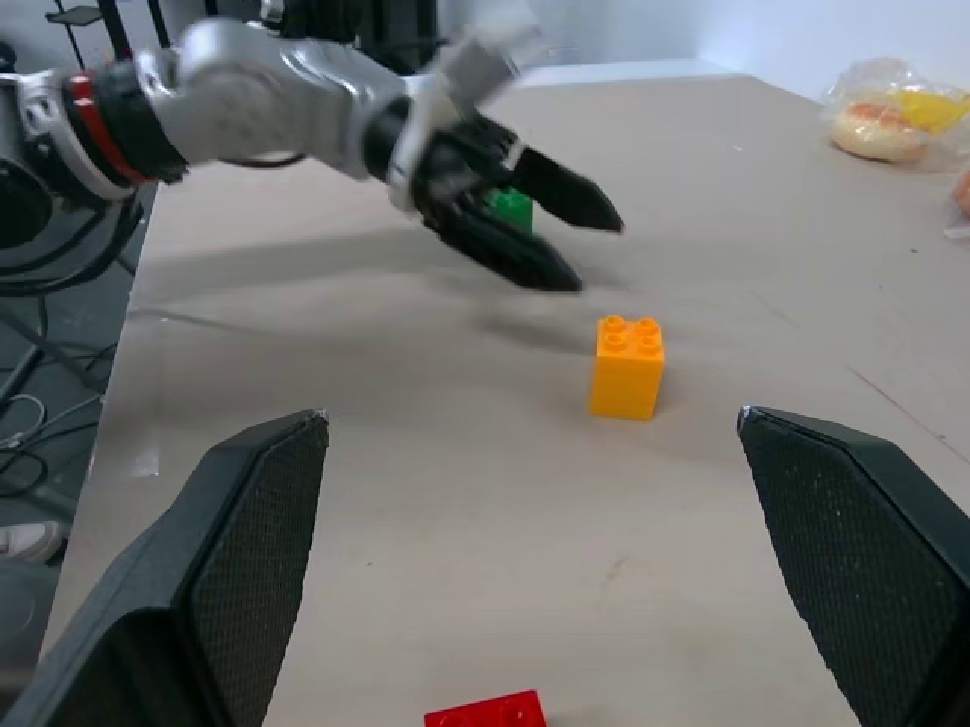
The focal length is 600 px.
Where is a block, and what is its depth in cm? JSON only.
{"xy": [628, 367], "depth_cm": 27.7}
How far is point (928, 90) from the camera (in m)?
0.583
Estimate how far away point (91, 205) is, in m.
0.317
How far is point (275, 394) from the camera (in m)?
0.307
